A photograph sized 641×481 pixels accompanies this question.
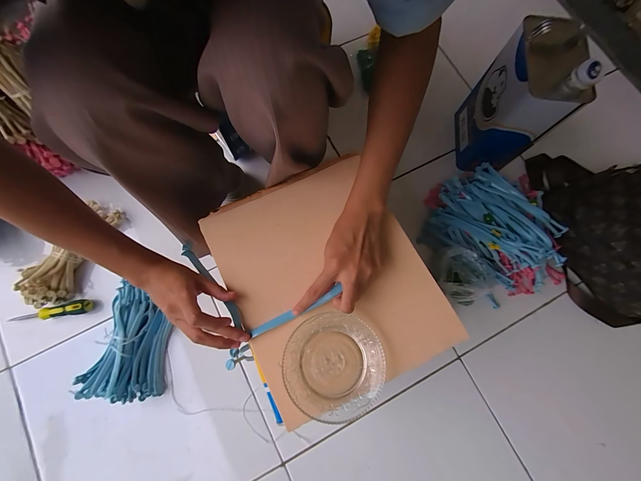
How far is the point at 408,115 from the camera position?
0.314m

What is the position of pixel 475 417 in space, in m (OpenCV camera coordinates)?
(0.297, 0.340, 0.537)

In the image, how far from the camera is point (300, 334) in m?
0.332

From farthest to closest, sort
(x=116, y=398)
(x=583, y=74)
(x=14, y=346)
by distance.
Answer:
(x=14, y=346), (x=116, y=398), (x=583, y=74)

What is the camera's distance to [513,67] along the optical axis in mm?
486

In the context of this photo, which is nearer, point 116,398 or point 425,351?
point 425,351

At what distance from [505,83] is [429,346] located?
485 millimetres

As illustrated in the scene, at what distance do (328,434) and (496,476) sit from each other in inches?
11.87

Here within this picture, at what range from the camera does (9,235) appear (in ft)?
1.926

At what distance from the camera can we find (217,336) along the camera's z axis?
32.2 cm

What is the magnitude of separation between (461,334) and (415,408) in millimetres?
330

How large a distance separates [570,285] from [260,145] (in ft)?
2.229

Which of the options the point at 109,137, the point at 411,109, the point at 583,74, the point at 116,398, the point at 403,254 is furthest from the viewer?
the point at 116,398

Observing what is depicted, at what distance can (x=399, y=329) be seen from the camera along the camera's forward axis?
1.138ft

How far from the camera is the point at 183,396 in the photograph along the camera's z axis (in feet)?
1.754

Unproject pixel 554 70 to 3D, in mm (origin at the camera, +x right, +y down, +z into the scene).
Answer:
(409, -298, 490)

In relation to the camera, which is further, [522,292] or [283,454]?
[522,292]

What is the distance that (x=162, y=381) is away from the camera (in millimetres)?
539

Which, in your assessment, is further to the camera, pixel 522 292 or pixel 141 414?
pixel 522 292

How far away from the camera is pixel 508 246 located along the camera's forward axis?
51.3cm

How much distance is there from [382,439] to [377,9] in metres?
0.690

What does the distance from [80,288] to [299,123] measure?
0.595 m

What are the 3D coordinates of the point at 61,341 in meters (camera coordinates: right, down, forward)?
(-0.523, 0.204, 0.565)
